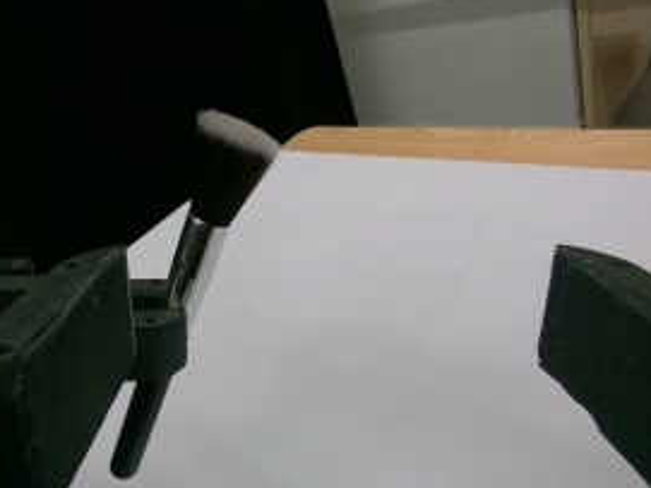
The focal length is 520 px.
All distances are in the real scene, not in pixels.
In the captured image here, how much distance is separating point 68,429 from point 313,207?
439 millimetres

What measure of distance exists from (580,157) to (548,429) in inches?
11.28

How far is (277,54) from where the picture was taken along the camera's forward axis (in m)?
1.569

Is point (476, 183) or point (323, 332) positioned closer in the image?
point (323, 332)

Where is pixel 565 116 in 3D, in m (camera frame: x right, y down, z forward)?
(0.673, -0.360, 1.514)

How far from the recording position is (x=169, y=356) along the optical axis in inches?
6.64

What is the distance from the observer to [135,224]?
137.6cm

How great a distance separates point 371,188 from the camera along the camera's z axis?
19.77 inches

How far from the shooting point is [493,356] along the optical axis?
0.994ft

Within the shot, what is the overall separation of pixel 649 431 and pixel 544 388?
21.8 cm

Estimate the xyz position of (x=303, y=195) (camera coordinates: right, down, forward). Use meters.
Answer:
(-0.023, -0.049, 0.534)

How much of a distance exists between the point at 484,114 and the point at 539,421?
1.502 meters

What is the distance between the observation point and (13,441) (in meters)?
0.062

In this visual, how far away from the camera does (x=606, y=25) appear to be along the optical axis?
132.5cm

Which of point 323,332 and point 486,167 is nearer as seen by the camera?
point 323,332

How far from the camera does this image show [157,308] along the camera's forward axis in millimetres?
175

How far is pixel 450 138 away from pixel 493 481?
398mm

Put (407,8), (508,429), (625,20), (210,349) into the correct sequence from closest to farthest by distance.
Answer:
1. (508,429)
2. (210,349)
3. (625,20)
4. (407,8)

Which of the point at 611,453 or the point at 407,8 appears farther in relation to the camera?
the point at 407,8

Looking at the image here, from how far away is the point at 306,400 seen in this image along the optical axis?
1.048 ft

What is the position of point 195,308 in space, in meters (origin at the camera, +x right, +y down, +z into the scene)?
(-0.046, 0.023, 0.181)

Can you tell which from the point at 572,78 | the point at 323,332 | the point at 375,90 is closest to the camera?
the point at 323,332
